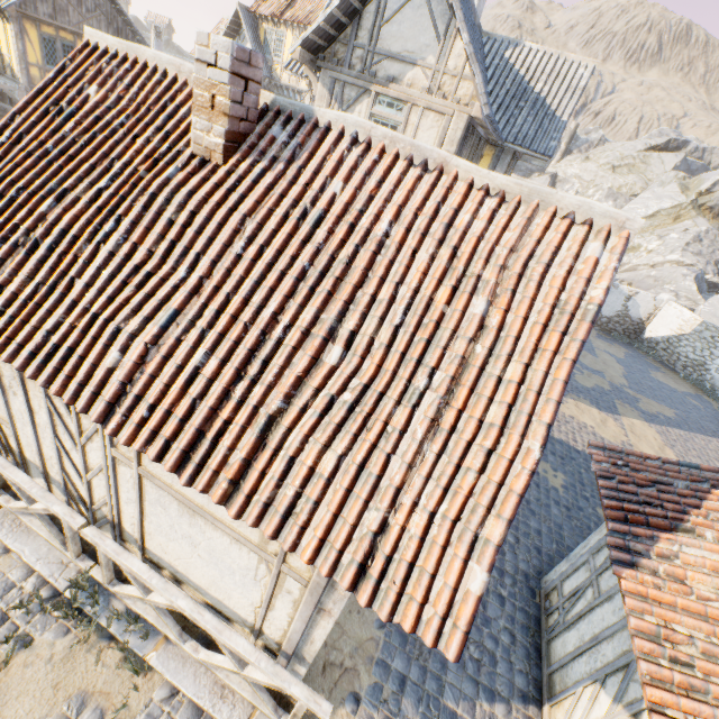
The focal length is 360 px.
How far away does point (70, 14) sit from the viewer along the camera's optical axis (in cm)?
1802

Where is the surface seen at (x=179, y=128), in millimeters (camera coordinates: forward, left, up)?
(4641, 2328, 2980)

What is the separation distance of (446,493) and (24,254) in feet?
17.5

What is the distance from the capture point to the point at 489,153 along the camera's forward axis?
40.4 feet

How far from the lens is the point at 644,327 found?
22516 millimetres

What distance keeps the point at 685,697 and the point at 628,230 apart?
400 cm

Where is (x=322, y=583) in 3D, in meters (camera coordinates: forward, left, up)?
(3.21, 0.33, -2.00)

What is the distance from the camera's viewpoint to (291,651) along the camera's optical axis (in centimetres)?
399

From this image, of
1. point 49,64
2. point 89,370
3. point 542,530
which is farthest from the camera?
point 49,64

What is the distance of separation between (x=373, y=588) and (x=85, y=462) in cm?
368

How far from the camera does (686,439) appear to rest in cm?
1373

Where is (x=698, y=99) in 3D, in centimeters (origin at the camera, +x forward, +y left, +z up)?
(7588, -7149, 5489)

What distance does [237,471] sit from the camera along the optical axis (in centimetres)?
322

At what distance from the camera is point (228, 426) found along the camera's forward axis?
3.42 metres

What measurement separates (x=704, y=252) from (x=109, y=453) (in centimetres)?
3963

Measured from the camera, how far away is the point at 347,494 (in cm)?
311

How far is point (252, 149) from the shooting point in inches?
174

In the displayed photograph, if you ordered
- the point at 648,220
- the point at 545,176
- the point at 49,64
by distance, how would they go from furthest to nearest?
1. the point at 545,176
2. the point at 648,220
3. the point at 49,64

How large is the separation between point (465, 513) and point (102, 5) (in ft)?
95.3

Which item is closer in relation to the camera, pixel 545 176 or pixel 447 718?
pixel 447 718

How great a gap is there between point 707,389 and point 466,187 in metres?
23.2

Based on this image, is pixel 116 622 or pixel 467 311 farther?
pixel 116 622

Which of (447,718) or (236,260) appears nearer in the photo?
(236,260)
